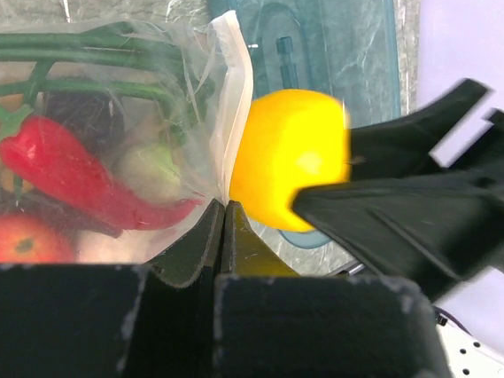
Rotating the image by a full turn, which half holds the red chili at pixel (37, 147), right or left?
left
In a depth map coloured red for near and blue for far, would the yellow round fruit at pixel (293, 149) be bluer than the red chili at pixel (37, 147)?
no
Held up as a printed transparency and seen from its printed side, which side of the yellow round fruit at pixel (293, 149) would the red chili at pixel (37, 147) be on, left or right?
left
